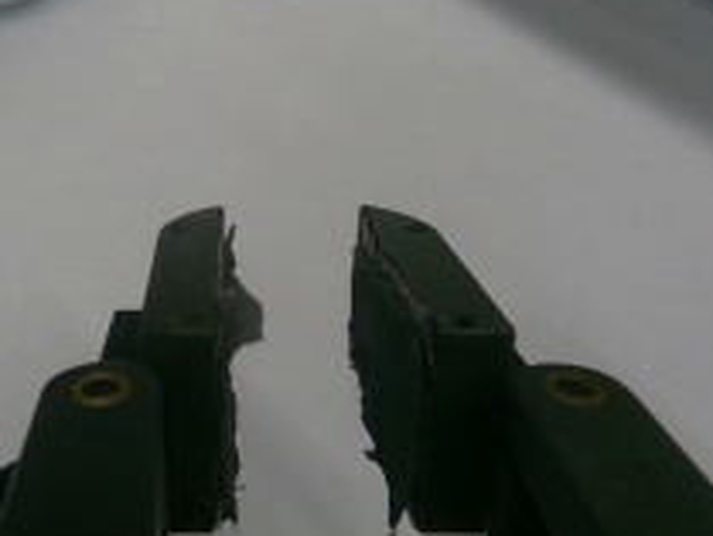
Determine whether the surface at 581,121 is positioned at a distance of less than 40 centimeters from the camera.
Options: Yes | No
Yes
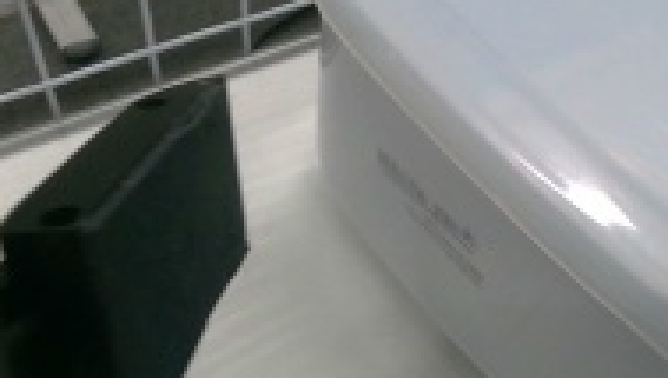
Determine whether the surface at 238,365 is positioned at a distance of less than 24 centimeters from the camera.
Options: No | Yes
Yes
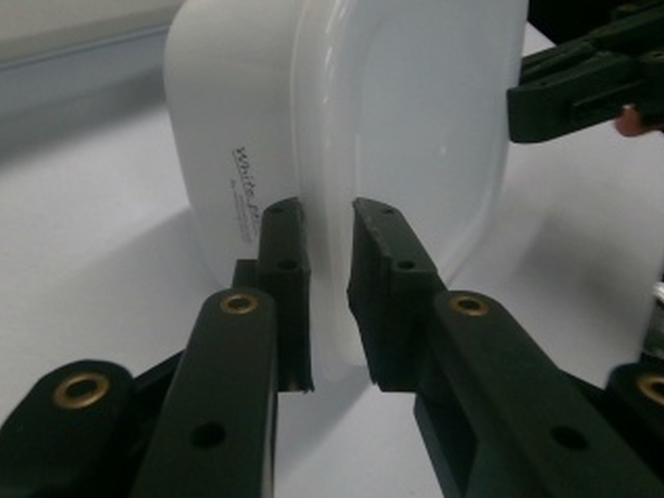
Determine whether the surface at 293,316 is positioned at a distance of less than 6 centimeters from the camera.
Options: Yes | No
No
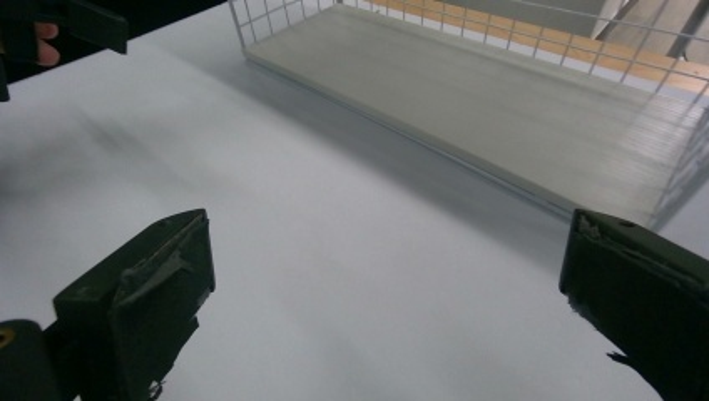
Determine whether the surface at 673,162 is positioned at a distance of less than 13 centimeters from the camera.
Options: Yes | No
No
